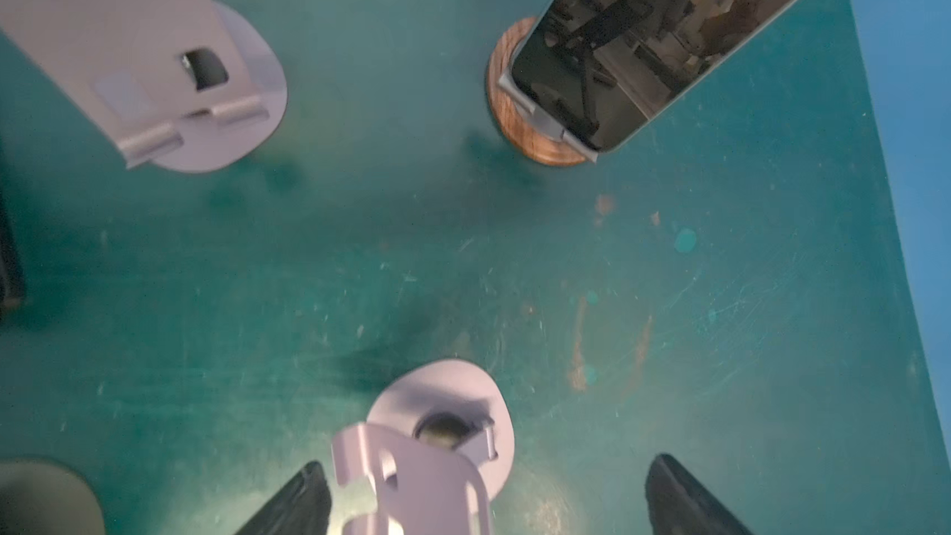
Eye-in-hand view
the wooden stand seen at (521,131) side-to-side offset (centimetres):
2.8 right
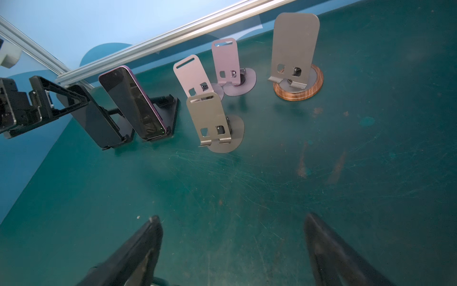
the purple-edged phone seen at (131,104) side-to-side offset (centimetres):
19.8 left
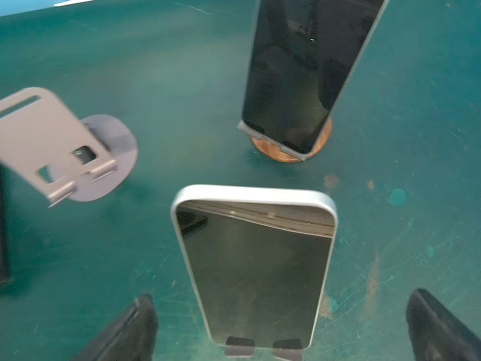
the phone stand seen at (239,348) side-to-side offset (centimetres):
2.5 left
